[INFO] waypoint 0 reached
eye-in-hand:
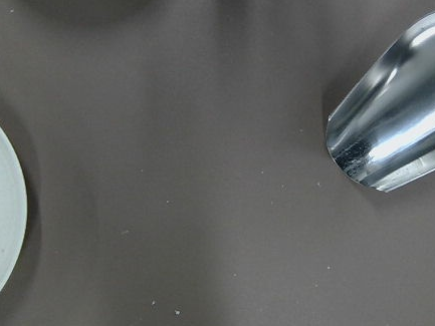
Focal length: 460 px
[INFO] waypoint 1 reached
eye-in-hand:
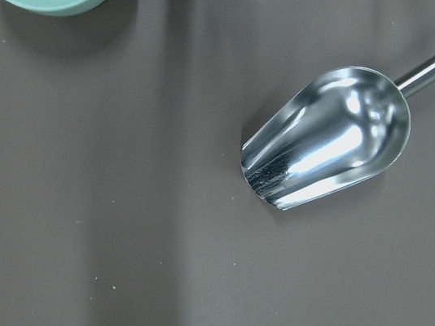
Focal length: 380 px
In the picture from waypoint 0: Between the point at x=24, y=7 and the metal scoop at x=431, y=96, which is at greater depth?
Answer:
The point at x=24, y=7.
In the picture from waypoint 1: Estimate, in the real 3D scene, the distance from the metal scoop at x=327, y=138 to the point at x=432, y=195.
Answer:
4.7 inches.
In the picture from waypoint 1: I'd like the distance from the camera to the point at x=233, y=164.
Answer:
14.3 inches.
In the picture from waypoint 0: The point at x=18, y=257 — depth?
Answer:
14.4 inches.
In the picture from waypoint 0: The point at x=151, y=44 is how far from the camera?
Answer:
14.2 inches.
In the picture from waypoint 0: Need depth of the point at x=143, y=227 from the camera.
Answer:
14.1 inches.
